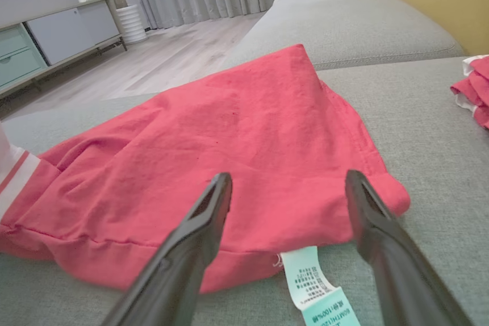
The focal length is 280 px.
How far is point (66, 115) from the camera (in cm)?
44.4
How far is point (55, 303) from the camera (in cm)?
17.8
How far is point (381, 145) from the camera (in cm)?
24.0
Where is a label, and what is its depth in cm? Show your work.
Location: (320, 300)
Endpoints: (298, 308), (340, 287)
Size in the image = √((340 − 298)² + (308 − 287)²) = 47 px
True size ≈ 2.4 cm
Distance from the camera = focal length × true size ÷ size in the image = 280 × 2.4 ÷ 47 = 14.3 cm
